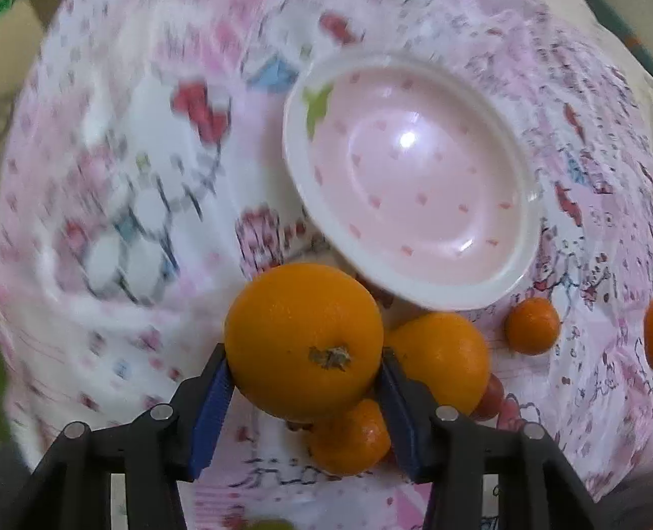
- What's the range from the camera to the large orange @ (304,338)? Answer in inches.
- 3.5 in.
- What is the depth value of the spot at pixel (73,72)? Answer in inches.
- 6.1 in.
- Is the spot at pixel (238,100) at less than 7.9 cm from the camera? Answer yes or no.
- No.
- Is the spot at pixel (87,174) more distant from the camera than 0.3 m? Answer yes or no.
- No.
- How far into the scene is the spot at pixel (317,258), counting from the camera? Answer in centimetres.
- 17.1 cm.
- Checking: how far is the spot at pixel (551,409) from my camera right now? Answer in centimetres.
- 18.0 cm.
